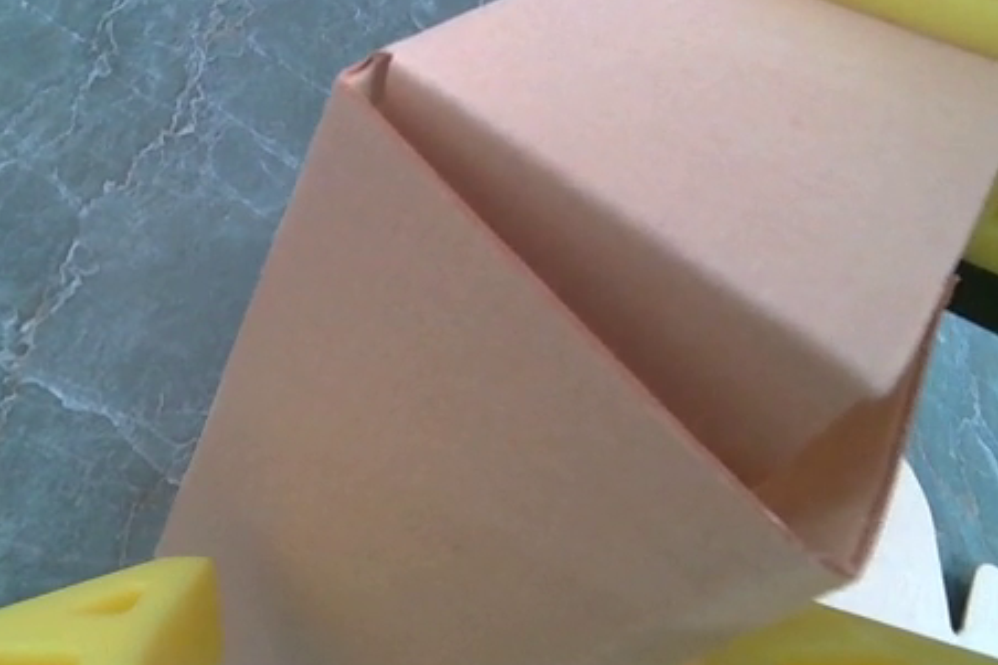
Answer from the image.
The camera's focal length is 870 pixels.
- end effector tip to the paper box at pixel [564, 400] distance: 46 mm
